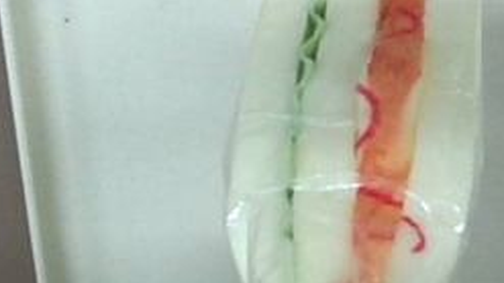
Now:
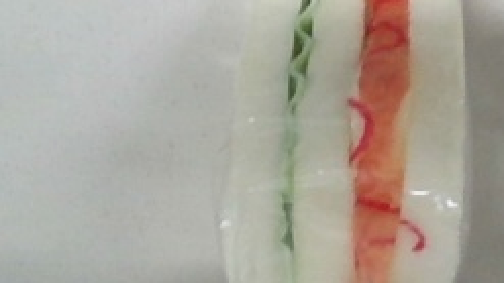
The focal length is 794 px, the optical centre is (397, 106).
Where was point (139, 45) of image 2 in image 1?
[243, 52]
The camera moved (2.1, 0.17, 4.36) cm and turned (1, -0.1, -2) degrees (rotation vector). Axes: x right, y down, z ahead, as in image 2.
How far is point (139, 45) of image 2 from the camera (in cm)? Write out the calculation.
Same point in image 1: (243, 52)
Lens distortion: small
Without the rotation = (243, 52) rotated by (-1, 0.1, 2) degrees = (246, 61)
Parallax in x = 246 - 139 = 107 px
Pixels from centre = 246 - 397 = -151 px
Depth = (focal length · move right - pixels from centre · move ahead) / parallax = (794 · 2.1 - (-151) · 4.36) / 107 = (1667.4 - (-658.36)) / 107 = 2325.76 / 107 = 21.7 cm
